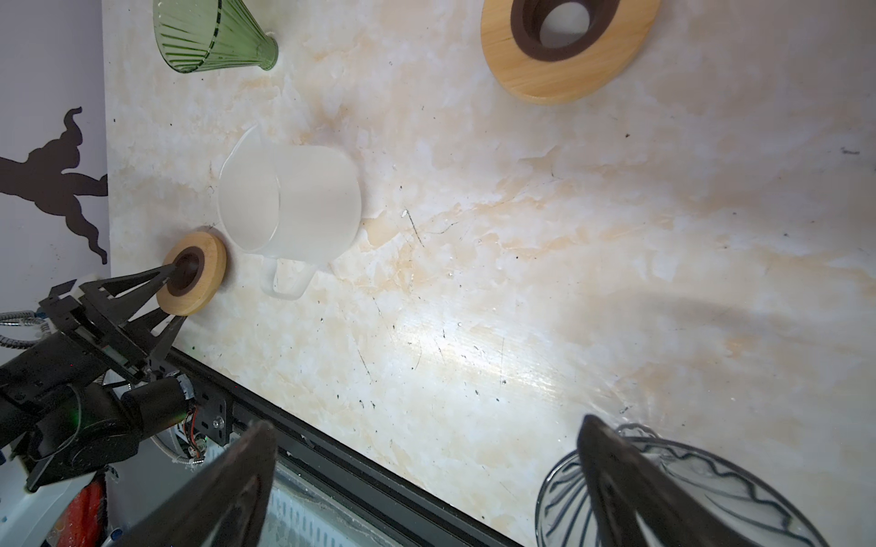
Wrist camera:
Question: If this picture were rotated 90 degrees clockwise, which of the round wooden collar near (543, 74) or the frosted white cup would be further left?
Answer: the frosted white cup

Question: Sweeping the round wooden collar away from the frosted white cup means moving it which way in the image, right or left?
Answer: right

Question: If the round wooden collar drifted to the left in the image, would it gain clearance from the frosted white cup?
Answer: no

